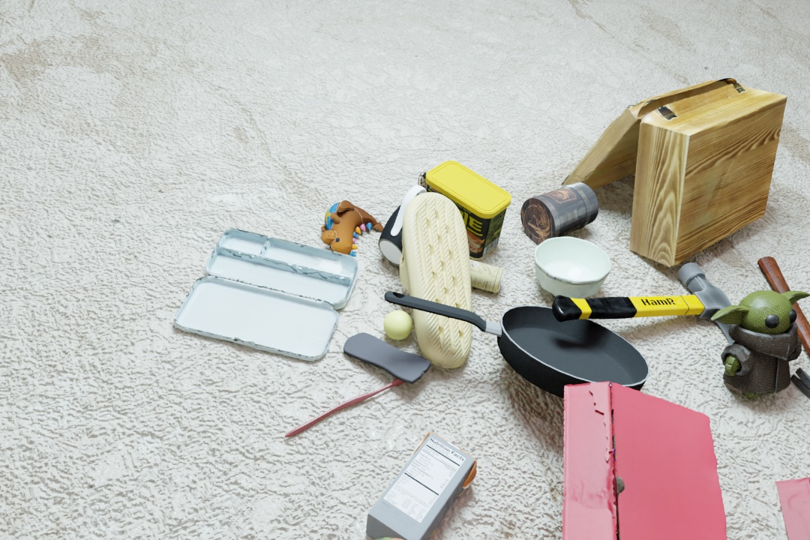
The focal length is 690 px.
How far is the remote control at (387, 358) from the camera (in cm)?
90.0
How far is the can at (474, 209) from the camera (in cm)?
108.7
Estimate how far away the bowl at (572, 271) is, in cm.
104.7
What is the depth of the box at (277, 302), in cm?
95.2
